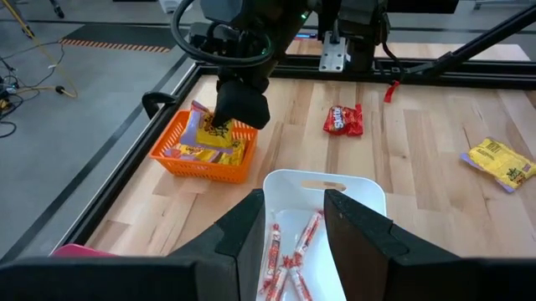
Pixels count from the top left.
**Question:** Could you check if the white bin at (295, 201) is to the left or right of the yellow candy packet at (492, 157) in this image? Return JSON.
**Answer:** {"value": "left"}

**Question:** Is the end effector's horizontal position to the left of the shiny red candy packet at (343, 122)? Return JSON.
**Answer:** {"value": true}

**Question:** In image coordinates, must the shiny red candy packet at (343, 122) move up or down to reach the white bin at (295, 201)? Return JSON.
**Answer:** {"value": "down"}

